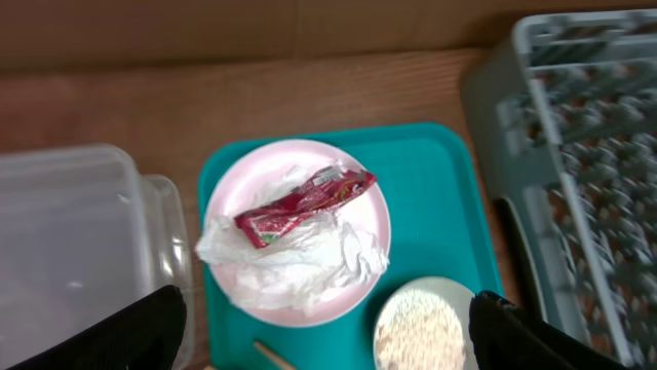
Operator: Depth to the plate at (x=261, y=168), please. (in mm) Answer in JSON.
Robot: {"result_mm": 357}
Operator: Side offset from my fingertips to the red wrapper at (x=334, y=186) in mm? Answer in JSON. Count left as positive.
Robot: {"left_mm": -5}
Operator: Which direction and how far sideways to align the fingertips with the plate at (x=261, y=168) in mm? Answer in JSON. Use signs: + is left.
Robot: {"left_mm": 73}
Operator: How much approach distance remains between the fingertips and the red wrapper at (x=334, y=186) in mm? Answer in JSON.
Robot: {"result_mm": 231}
